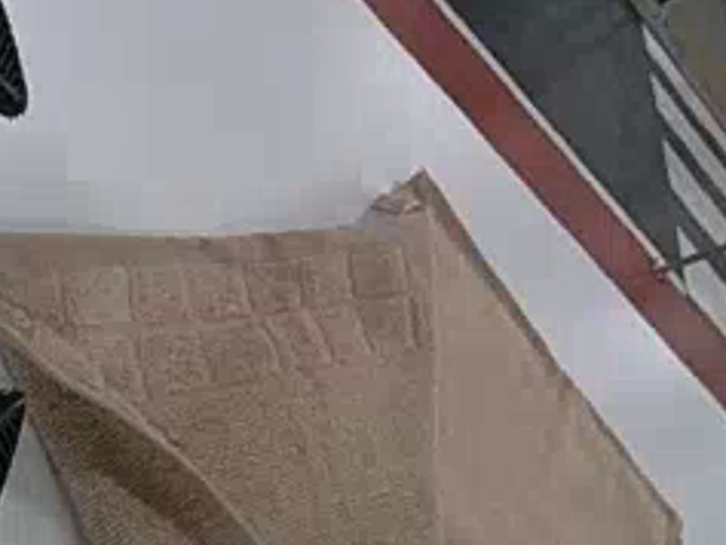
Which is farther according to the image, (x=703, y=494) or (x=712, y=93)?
(x=712, y=93)

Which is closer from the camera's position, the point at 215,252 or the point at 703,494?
the point at 215,252

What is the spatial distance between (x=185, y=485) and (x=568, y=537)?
0.877 ft

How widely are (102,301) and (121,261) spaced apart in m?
0.020

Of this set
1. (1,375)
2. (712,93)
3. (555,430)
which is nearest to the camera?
(1,375)

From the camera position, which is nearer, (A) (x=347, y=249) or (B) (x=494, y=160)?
(A) (x=347, y=249)

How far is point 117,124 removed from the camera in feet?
0.947

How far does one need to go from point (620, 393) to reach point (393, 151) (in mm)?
273

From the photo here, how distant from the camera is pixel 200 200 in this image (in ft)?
1.008

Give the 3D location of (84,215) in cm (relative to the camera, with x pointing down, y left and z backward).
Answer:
(-2.3, 11.4, -25.8)

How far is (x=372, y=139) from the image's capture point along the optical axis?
1.441ft

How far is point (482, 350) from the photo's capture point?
16.84 inches

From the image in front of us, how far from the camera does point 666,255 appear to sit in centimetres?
364.7

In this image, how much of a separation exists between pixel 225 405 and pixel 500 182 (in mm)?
351

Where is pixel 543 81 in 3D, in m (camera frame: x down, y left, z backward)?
(-0.964, -0.893, -3.434)

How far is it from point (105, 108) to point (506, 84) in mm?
2946

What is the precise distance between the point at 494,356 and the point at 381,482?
14.6 centimetres

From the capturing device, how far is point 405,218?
0.417 meters

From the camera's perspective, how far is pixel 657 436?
57.2cm

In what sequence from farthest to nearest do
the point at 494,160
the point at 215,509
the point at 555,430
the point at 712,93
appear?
the point at 712,93
the point at 494,160
the point at 555,430
the point at 215,509

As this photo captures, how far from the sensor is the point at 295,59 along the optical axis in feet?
1.348

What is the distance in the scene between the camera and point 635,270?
323.0cm

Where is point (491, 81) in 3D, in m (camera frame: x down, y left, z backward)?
(-0.826, -0.543, -2.918)
